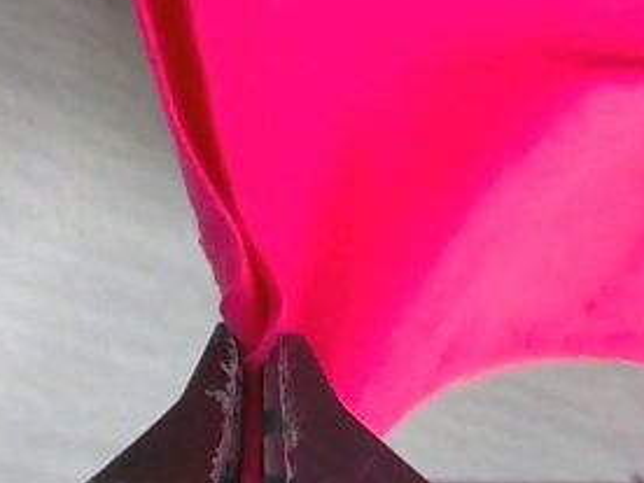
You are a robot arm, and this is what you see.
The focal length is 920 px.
Of the surface at (106, 253) and the surface at (612, 451), is the latter farther from the camera? Yes or no? -> yes
Based on this photo, what's the distance between the surface at (124, 120) and the surface at (59, 346) in millimeters? -> about 70 millimetres
What's the range from the camera to the surface at (92, 57) in millimeters? -> about 233 millimetres
Of the surface at (47, 281) and the surface at (565, 309), which sits deeper in the scene? -> the surface at (565, 309)
